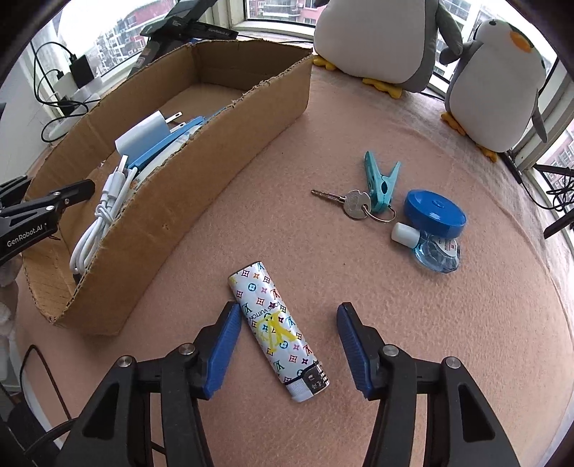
> Looking at this photo, what's the depth of the spot at pixel x=421, y=179? Use cm. Format: JSON
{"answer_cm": 16.1}
> In the actual world, the spot at pixel x=304, y=377 is how far from the spot at pixel x=425, y=301? Use cm. Format: JSON
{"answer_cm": 9.2}
> What's the distance from my viewpoint to the spot at pixel x=466, y=157? Use cm. Format: JSON
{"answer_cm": 18.3}
> What distance separates the spot at pixel x=421, y=179 from the spot at pixel x=420, y=135? Use cm. Format: JSON
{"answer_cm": 6.8}
